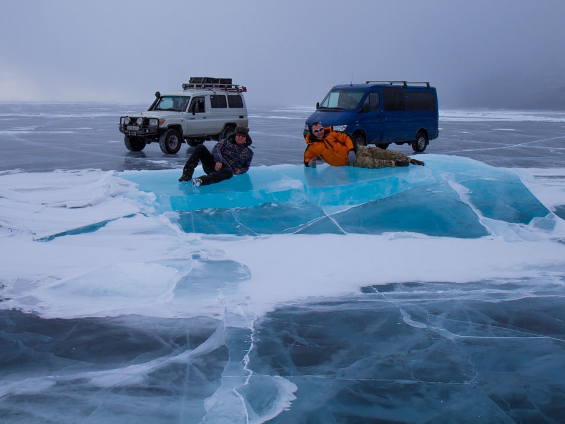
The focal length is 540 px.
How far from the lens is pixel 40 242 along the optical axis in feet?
22.2

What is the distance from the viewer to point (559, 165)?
14512 mm

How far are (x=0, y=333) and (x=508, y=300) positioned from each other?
4706mm

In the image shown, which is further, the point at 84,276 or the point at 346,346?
the point at 84,276

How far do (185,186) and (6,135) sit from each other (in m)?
16.1

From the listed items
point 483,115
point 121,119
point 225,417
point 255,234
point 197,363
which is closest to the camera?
point 225,417

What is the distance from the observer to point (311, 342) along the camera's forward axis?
4359 millimetres

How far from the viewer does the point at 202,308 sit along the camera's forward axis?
504cm

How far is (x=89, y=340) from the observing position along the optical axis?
14.1 ft

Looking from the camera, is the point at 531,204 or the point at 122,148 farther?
the point at 122,148

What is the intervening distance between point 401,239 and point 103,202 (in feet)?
14.9

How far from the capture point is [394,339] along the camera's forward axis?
447 centimetres

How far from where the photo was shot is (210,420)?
3.33 metres

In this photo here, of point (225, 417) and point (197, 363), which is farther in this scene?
point (197, 363)

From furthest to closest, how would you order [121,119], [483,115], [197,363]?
[483,115] > [121,119] > [197,363]

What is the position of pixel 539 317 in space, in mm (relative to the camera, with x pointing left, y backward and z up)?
(-2410, -4996, -990)

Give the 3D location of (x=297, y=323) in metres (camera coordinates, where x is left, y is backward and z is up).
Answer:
(-0.14, -4.76, -0.99)

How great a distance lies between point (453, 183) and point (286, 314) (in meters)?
4.95

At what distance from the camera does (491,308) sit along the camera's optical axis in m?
5.21

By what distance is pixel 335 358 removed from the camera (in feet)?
13.4

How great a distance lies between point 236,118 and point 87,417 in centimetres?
1512

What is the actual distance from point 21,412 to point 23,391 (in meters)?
0.26

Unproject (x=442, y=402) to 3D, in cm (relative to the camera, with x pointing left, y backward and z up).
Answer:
(-105, -352, -125)
